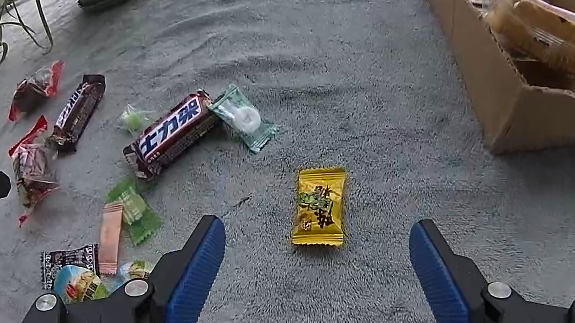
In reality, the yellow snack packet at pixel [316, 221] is 2.4 centimeters wide.
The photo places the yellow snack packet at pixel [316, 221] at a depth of 17.1 centimeters.
